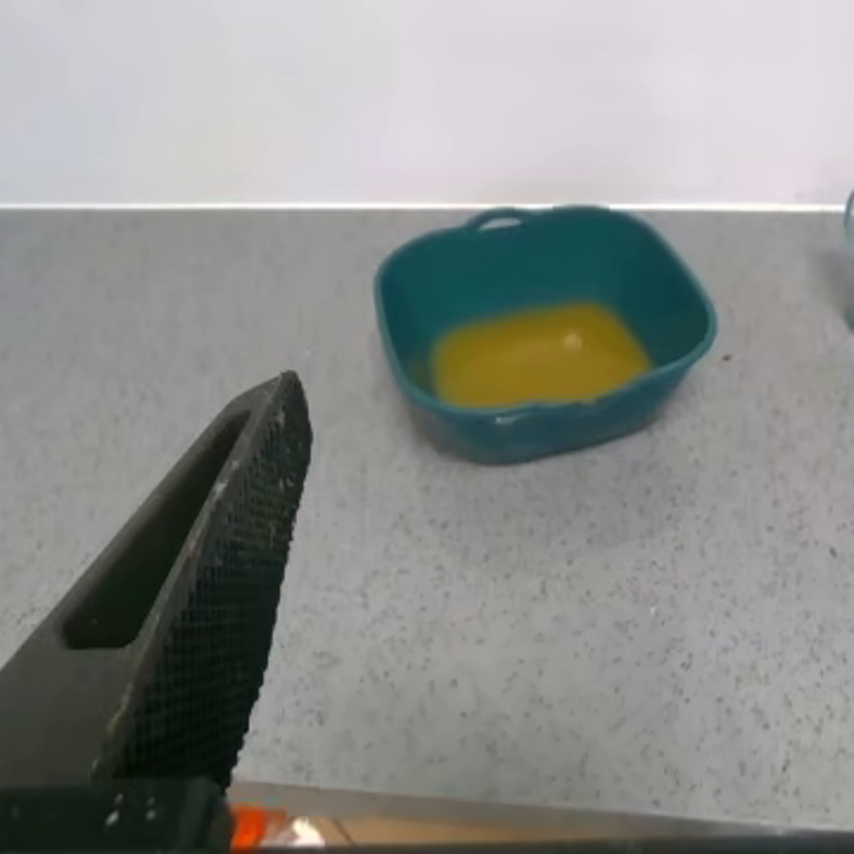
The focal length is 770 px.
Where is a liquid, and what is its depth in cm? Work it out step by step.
Location: (556, 354)
Endpoints: (432, 372), (638, 343)
Span in pixels = √((638 - 432)² + (372 - 343)²) = 208 px
Actual span ≈ 15.9 cm
Depth = focal length · actual span / span in pixels = 770 · 15.9 / 208 = 58.9 cm
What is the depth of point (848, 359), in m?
0.575
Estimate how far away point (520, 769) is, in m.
0.376
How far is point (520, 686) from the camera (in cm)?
40.7
